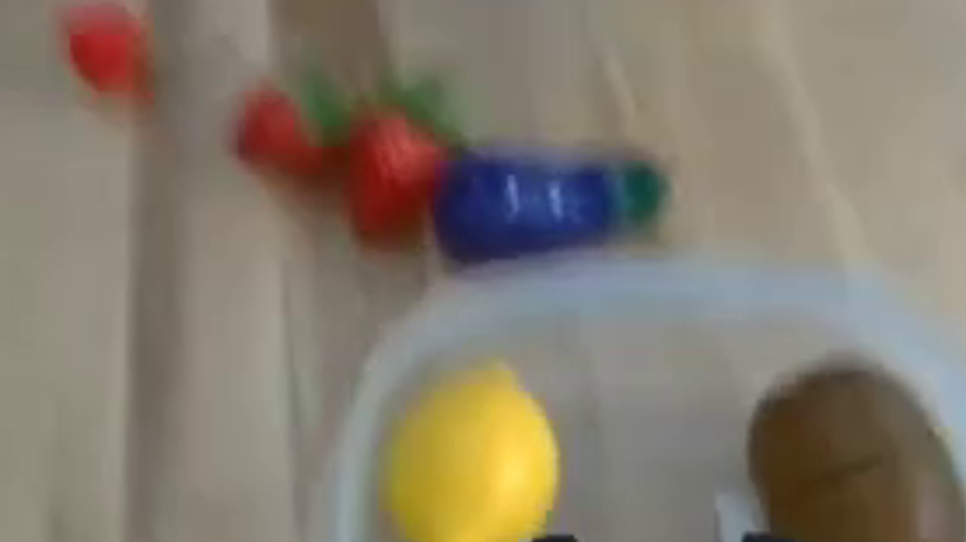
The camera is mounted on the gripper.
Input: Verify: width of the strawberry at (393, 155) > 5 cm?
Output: No
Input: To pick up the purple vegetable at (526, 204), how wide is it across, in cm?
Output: 2.9 cm
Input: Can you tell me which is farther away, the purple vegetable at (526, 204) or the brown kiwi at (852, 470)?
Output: The purple vegetable
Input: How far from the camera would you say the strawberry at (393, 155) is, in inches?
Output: 13.4 in
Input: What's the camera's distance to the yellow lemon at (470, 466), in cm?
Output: 28.0 cm
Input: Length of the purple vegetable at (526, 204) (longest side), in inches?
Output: 2.8 in
